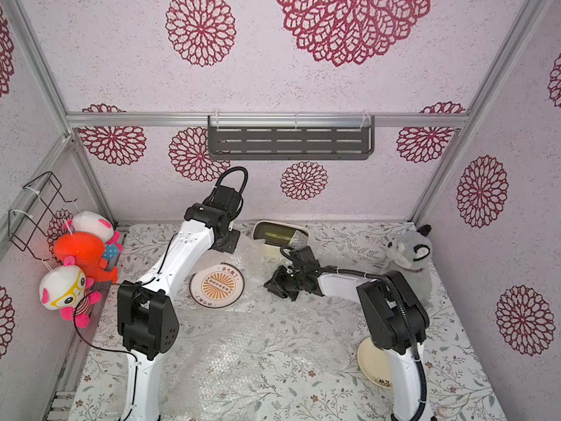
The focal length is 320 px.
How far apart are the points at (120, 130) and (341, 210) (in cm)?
83.3
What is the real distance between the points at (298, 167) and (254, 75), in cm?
34.4
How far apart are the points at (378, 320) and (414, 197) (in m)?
0.79
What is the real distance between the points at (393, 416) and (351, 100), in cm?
82.7
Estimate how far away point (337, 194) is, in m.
1.20
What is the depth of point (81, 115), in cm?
94.3
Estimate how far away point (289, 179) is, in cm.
115.1
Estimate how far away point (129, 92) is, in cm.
90.4
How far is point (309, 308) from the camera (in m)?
1.00
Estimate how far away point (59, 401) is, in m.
0.84
